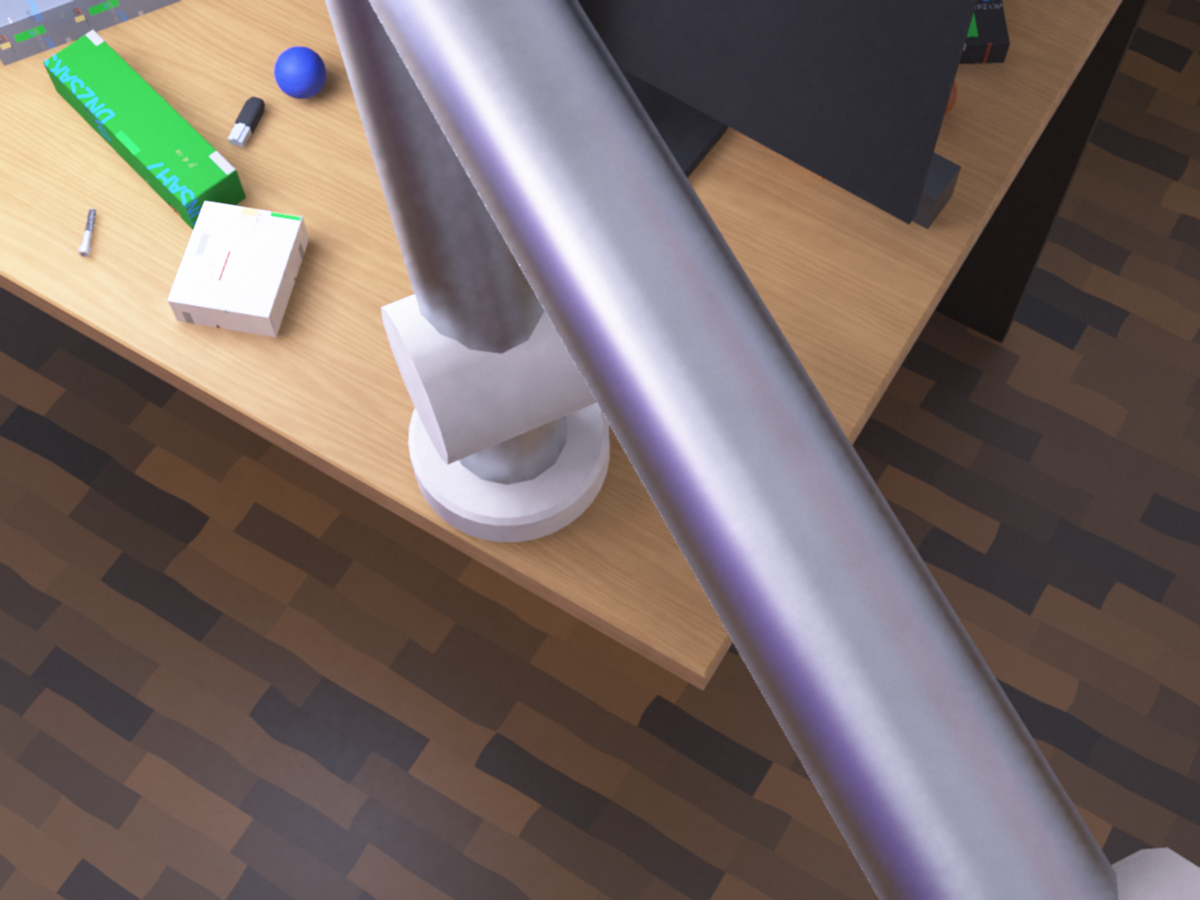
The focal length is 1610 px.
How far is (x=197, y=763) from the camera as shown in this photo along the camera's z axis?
170.8 cm

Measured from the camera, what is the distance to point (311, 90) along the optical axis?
48.57 inches

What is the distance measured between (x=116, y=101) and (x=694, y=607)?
1.907 feet

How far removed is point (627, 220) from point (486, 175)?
7.0 centimetres

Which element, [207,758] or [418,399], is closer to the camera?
[418,399]

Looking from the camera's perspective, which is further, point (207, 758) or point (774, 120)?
point (207, 758)

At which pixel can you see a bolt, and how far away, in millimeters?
(88, 233), 1190 millimeters

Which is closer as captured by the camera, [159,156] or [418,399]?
[418,399]

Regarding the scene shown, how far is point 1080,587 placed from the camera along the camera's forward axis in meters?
1.790

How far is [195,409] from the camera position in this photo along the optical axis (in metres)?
1.902

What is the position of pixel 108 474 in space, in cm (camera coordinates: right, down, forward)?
(-57.0, 2.8, 186.4)

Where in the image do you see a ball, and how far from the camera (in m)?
[300, 72], 1.222 m

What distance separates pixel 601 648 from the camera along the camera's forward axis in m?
1.763

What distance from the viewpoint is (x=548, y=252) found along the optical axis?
0.643m

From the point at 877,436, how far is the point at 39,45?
3.362ft

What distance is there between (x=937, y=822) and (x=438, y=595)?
126.9cm

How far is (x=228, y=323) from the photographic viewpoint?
1.151 meters

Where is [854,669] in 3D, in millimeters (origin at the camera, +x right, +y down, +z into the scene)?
(91, 79, 576)

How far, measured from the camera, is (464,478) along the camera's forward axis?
3.497ft
